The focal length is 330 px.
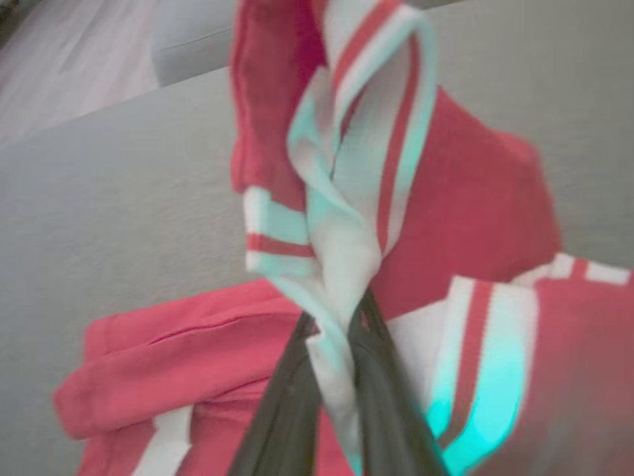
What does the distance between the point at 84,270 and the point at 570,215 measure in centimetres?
32.4

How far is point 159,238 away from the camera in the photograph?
0.241 meters

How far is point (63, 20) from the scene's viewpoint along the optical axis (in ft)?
6.328

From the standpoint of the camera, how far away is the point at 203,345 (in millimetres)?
166

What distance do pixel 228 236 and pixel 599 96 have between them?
25.4 centimetres

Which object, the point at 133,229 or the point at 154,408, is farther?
the point at 133,229

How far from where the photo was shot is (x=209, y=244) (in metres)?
0.224

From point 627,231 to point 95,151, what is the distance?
42.5 centimetres

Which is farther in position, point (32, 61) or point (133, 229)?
point (32, 61)

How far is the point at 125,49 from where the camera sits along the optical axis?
1.434 m

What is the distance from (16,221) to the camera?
0.320 meters

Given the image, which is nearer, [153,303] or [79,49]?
[153,303]

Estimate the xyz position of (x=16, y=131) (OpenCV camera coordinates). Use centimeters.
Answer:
(-124.8, -44.0, 140.8)

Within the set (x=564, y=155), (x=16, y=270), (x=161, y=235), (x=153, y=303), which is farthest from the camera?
(x=16, y=270)

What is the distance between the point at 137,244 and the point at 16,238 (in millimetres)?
155

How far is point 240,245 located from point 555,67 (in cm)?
24.4

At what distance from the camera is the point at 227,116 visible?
0.291 meters

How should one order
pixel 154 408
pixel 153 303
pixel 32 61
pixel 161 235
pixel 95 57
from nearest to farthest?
1. pixel 154 408
2. pixel 153 303
3. pixel 161 235
4. pixel 95 57
5. pixel 32 61

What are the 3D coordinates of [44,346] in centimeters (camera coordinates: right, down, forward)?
(-19.5, 7.7, 23.2)

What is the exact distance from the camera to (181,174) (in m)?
0.268

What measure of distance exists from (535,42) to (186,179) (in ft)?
0.919

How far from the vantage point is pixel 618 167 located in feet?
0.560

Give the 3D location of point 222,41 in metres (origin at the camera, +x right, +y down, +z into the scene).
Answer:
(-0.142, -0.293, 0.516)
